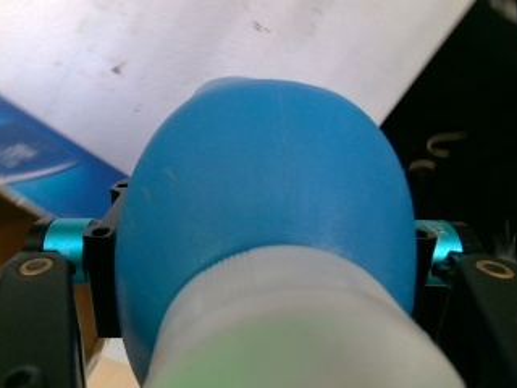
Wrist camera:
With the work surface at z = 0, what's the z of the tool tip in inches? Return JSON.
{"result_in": 10.4}
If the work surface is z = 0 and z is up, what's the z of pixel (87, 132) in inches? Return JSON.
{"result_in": 0.0}
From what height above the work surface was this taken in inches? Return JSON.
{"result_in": 14.6}
